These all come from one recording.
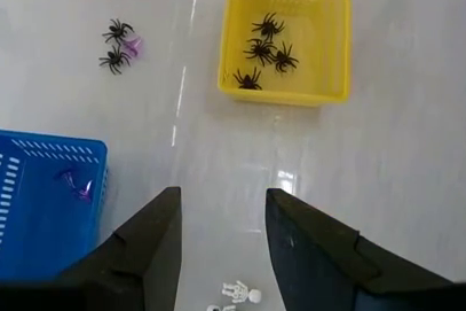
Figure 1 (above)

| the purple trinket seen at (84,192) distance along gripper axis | 8.9 inches |
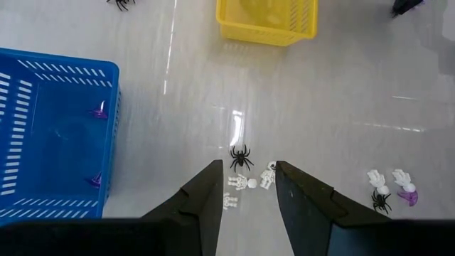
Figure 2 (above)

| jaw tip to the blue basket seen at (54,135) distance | 9.8 inches |
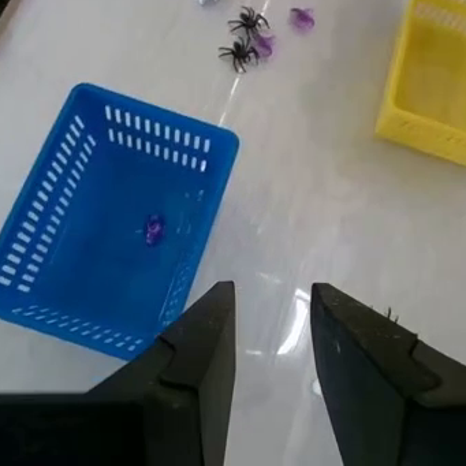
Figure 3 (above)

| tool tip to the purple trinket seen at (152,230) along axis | 7.9 inches |
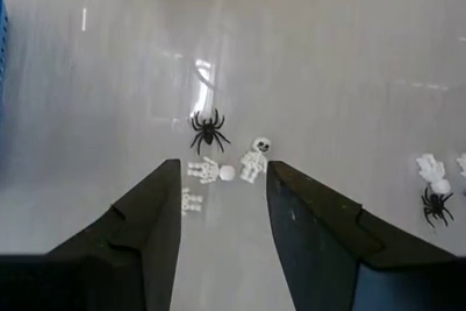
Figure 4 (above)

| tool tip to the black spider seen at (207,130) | 6.8 inches |
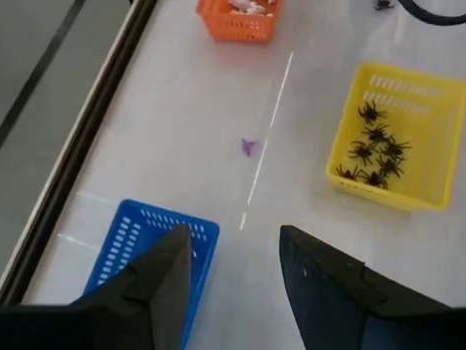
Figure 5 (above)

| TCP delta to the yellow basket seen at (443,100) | right 9.9 inches / up 0.8 inches / forward 10.6 inches |
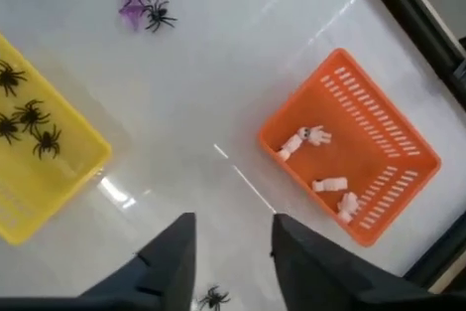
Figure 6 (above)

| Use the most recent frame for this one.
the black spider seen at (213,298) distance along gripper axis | 7.2 inches |
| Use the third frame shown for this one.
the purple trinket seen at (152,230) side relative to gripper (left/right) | left |
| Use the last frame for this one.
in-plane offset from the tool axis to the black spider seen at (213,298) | left 0.4 inches / down 7.4 inches |
